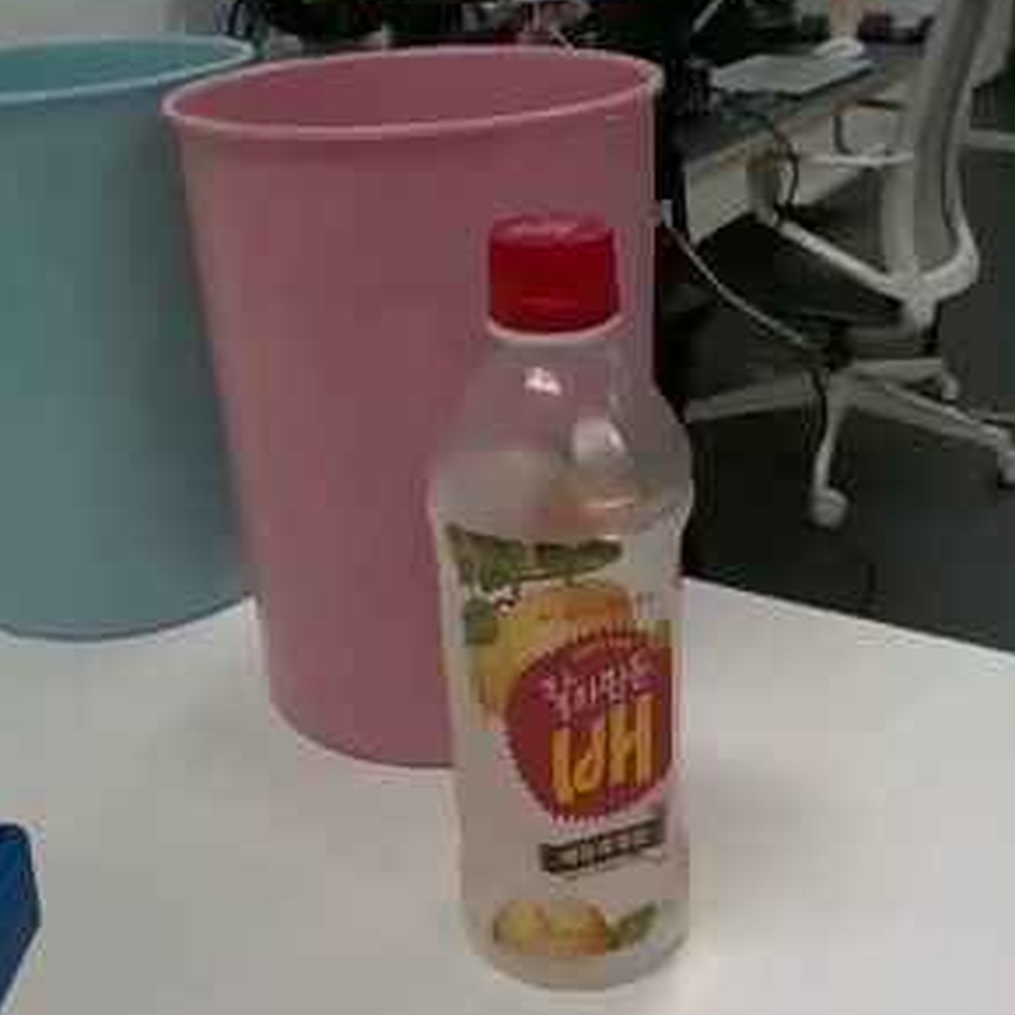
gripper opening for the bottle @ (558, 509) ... 0.06 meters.
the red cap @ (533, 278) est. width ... 0.03 meters.
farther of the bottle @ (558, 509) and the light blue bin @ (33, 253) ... The light blue bin.
